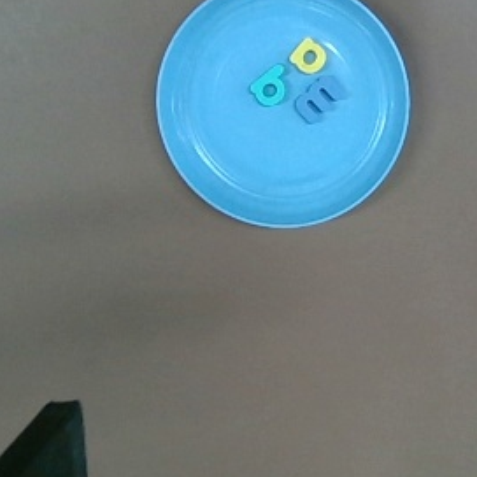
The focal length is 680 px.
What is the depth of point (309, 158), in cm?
56.0
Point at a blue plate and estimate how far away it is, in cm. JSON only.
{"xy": [221, 167], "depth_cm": 55.6}
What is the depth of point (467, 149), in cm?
56.3
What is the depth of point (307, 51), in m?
0.543
